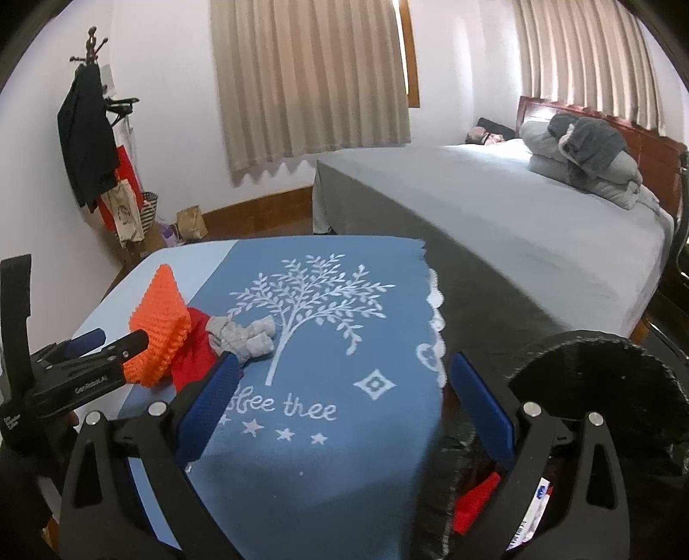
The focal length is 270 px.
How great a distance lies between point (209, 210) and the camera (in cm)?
191.2

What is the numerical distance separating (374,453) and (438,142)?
274.0 cm

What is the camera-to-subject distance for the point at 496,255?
469mm

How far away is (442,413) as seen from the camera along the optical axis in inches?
7.31

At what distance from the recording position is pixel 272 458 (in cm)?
16.1

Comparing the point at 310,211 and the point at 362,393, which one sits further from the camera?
the point at 310,211

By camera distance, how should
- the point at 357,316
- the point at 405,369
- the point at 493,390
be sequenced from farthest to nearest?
the point at 357,316 > the point at 405,369 > the point at 493,390

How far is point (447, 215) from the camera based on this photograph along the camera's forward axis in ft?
2.063

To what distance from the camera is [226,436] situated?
0.577 ft

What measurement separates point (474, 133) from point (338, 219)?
1966 millimetres

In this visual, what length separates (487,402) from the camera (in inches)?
2.87

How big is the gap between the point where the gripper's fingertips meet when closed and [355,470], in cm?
9.9

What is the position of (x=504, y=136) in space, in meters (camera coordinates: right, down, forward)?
(1.573, -1.440, 1.962)

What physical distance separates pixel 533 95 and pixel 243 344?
9.377 feet

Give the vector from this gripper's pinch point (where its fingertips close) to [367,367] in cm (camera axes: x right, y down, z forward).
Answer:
(1.8, 4.0, 9.9)

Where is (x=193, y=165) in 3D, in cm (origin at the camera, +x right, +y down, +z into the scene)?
(-118.9, -91.4, 166.0)

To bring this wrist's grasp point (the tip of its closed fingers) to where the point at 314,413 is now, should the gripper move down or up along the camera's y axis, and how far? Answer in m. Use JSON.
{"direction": "down", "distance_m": 0.070}

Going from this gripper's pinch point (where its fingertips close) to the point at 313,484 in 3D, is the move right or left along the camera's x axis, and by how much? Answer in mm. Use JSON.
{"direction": "left", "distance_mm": 24}

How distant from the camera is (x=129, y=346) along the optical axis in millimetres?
151

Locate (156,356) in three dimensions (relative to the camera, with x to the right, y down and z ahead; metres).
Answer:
(-0.179, 0.069, 0.194)

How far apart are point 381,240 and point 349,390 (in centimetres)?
26.9

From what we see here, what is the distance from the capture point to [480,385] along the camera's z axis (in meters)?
0.080

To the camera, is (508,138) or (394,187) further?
(508,138)

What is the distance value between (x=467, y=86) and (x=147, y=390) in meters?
3.185

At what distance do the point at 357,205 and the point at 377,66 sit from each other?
1536mm

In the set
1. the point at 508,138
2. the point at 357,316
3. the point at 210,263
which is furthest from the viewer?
the point at 508,138

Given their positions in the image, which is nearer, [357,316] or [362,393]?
[362,393]
